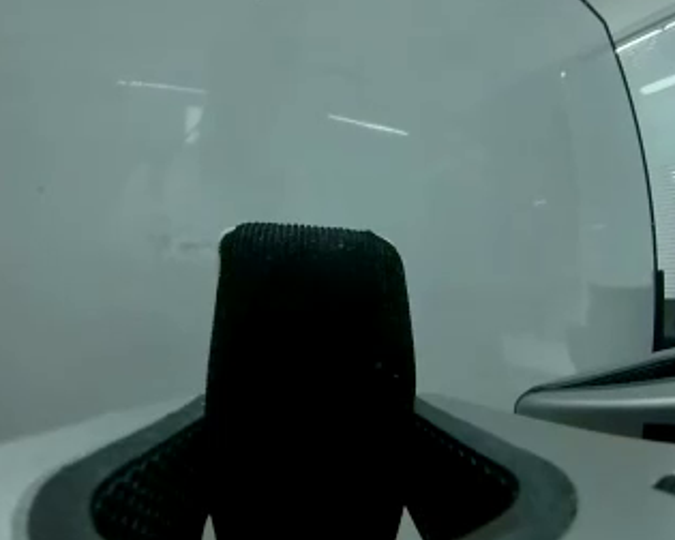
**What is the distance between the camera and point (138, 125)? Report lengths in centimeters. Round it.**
14cm

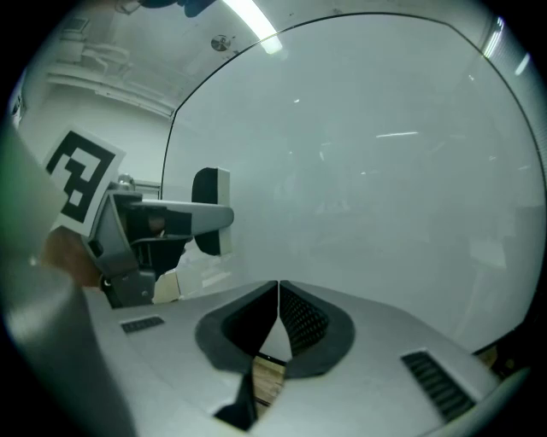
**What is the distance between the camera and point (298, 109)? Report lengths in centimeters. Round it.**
16cm

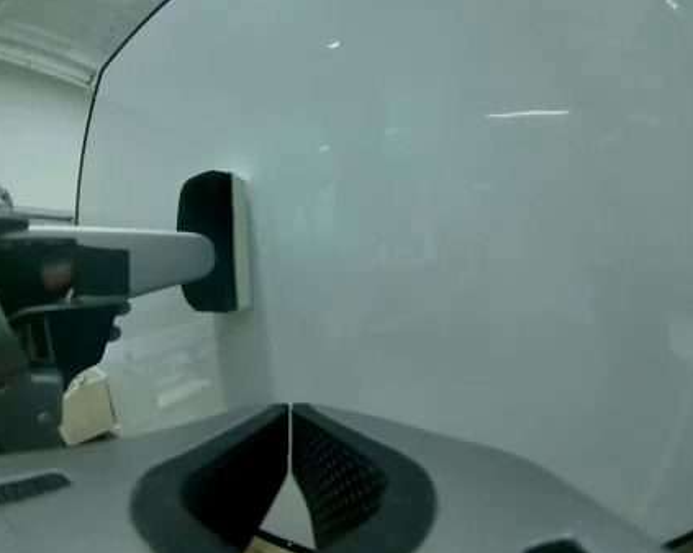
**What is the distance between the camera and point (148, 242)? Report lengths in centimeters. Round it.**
9cm

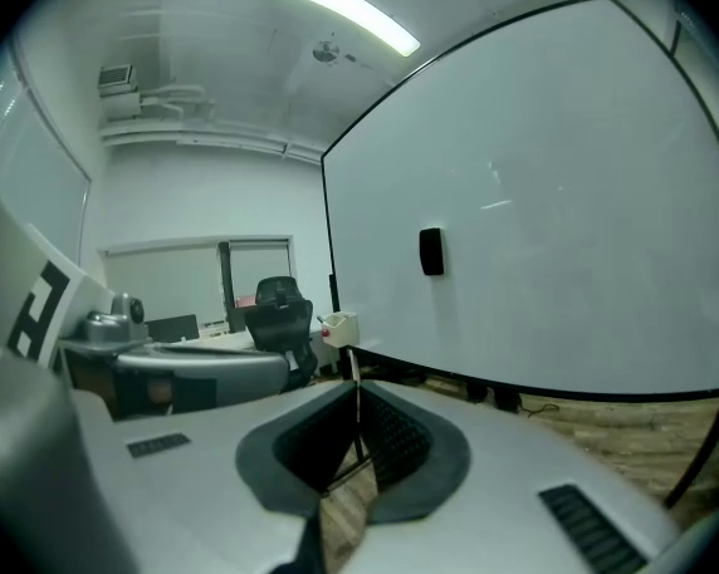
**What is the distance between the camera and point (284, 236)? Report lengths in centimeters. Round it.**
216cm

